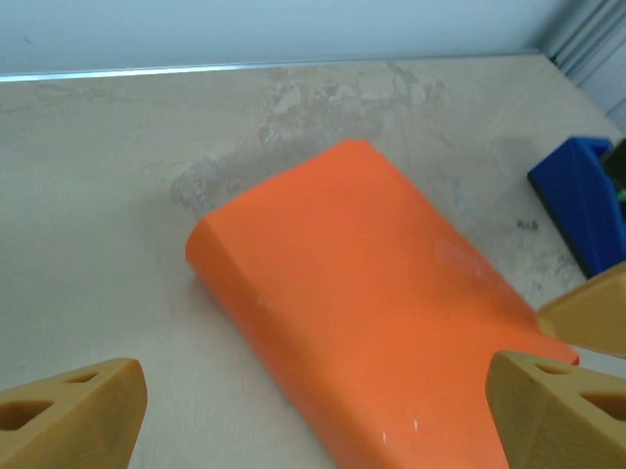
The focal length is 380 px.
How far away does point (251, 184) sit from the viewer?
13.18 inches

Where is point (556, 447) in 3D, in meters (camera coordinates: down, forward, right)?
(0.040, 0.069, 0.045)

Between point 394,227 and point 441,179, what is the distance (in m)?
0.18

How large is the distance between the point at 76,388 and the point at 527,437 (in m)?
0.09

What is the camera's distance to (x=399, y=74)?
1.610ft

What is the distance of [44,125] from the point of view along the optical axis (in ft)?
1.01

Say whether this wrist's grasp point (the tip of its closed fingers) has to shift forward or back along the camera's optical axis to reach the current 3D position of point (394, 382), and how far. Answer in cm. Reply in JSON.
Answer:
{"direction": "forward", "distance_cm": 10.6}

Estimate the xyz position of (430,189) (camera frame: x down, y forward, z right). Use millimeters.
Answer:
(-44, 394, 126)

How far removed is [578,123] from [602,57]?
0.648 feet

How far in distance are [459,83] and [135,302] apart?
0.49 metres

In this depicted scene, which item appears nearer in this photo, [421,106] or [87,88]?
[87,88]

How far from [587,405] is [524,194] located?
0.42m

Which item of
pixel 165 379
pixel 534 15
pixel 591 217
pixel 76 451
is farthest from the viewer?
pixel 534 15

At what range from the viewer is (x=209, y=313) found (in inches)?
10.49

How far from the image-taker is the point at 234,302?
0.22 meters

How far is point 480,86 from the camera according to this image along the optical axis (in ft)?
1.75

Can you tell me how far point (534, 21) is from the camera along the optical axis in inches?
26.35

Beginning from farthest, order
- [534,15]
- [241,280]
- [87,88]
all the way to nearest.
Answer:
[534,15] → [87,88] → [241,280]

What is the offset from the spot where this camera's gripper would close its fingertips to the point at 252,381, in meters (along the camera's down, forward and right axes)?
(0.064, 0.157, -0.038)

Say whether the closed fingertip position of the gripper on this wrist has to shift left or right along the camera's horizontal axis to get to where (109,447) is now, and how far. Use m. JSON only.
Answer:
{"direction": "left", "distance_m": 0.043}

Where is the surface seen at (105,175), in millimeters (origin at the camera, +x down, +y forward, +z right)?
(-45, 300, -162)

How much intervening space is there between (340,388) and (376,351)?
0.091ft

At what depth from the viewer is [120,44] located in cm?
40.6

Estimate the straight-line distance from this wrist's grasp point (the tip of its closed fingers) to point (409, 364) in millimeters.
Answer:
130

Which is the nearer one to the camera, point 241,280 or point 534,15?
point 241,280

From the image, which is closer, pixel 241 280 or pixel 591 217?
pixel 241 280

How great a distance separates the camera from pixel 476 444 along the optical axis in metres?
0.19
